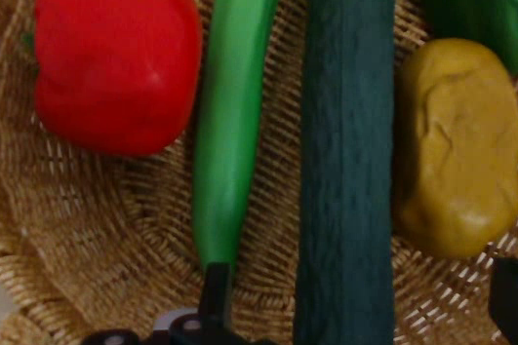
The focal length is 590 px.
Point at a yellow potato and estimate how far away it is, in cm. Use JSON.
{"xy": [458, 152], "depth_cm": 23.4}
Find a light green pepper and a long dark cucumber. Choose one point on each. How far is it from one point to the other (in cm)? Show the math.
Light green pepper: at (228, 124), depth ≈ 25.3 cm
Long dark cucumber: at (344, 172), depth ≈ 21.5 cm
Difference across the image ≈ 5.0 cm
Depth difference = 25.3 − 21.5 = 3.8 cm
Straight-line distance = √(difference across the image² + depth difference²) = √(5.0² + 3.8²) = 6.3 cm
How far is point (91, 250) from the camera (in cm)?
25.7
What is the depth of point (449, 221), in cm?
23.4
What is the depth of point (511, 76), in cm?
26.4
